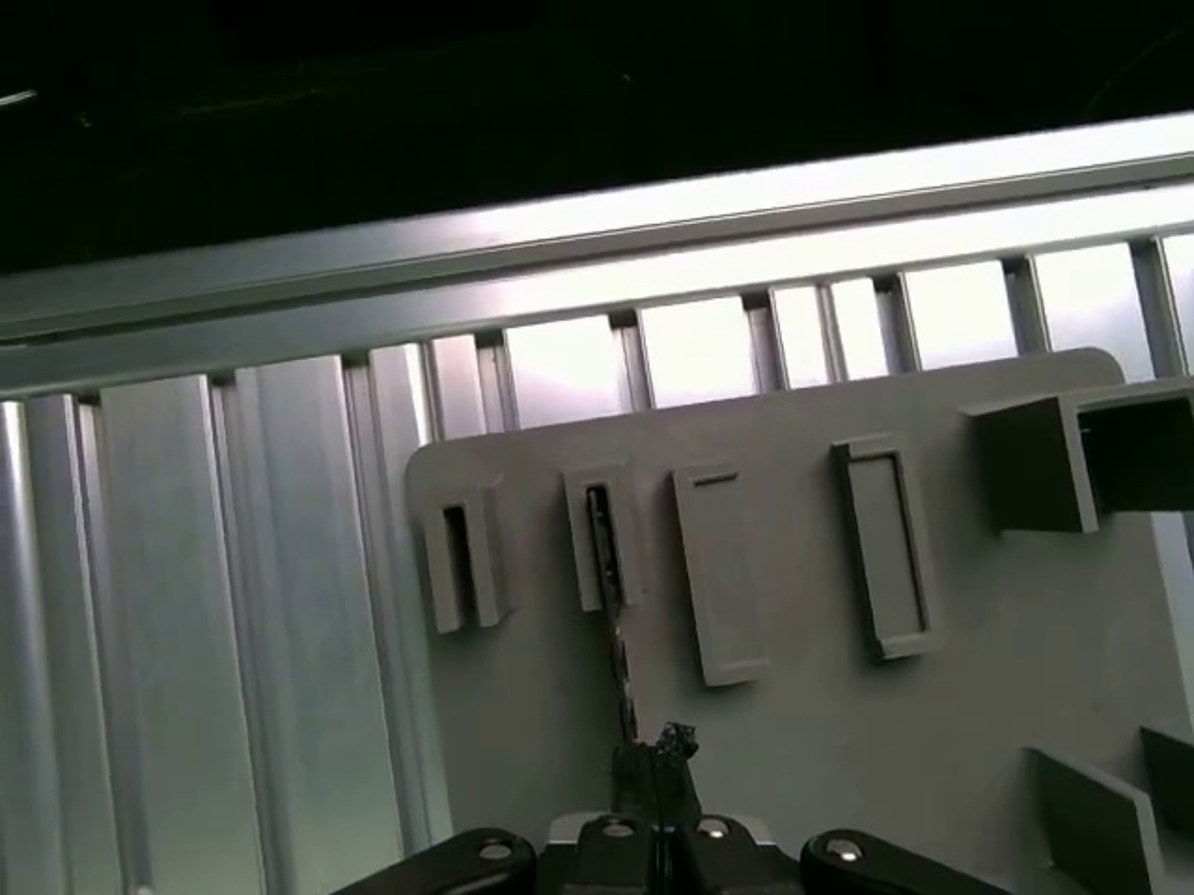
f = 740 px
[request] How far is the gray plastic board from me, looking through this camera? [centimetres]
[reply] 20.7 centimeters
